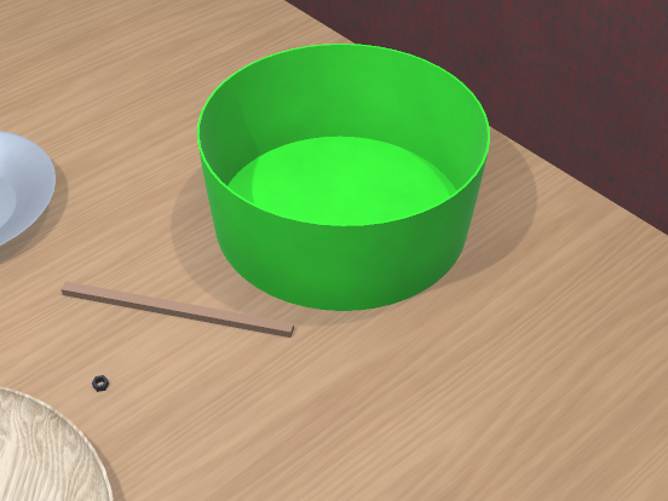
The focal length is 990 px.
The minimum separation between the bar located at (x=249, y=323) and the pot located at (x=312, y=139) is 2 cm.
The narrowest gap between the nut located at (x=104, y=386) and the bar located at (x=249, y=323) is 7 cm.
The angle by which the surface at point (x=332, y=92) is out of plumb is 4°.
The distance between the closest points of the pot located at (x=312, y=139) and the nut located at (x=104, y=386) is 13 cm.
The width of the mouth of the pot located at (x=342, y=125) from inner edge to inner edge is 21 cm.
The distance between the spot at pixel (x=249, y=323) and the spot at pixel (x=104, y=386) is 11 cm.
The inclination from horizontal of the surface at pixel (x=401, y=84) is 86°.
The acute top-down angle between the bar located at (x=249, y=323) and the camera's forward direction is 78°.
